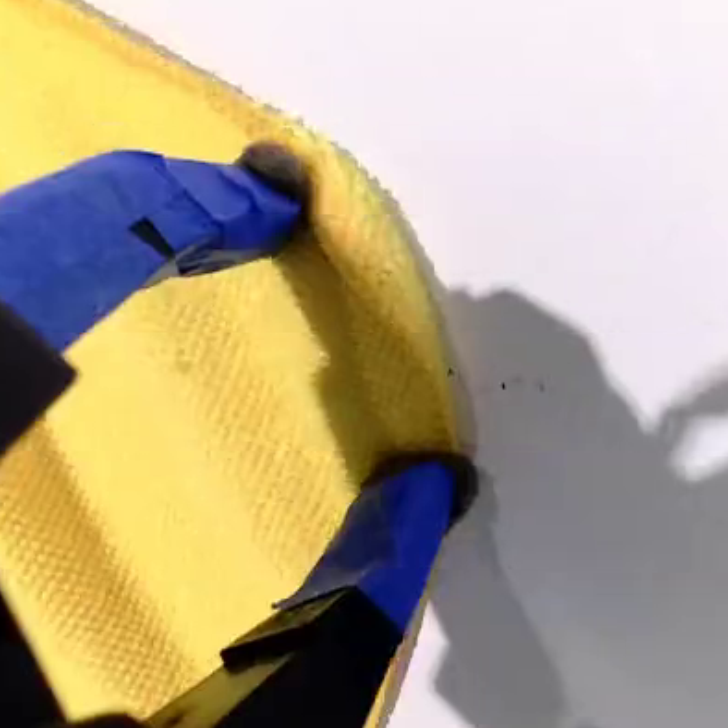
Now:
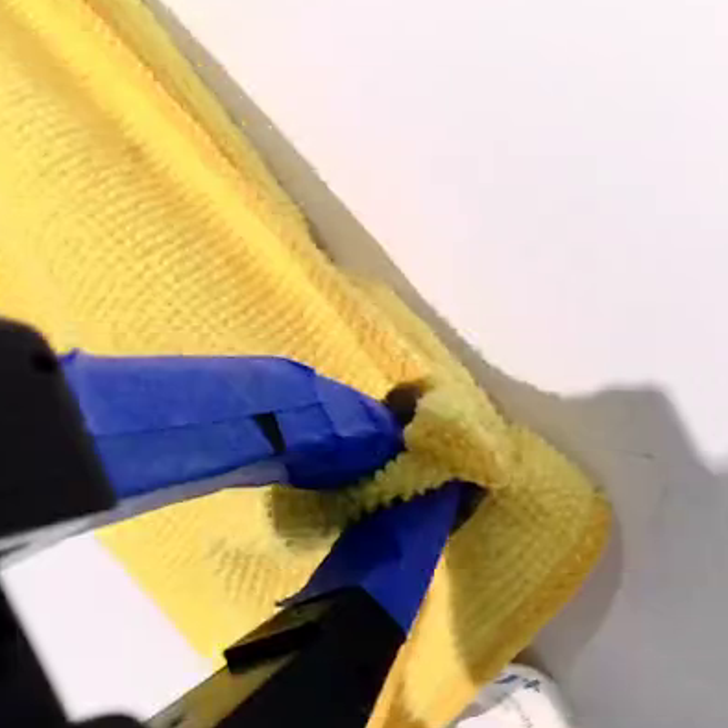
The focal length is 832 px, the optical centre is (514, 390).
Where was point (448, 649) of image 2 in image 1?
out of view
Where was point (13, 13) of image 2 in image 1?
out of view
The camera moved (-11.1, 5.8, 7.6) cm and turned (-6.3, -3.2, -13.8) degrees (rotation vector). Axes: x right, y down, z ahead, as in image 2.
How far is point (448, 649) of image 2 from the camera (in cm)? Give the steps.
Match in image 1: out of view, so can't triangulate
Depth ≈ 14.3 cm
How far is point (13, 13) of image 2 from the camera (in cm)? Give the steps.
Match in image 1: out of view, so can't triangulate
Depth ≈ 15.7 cm
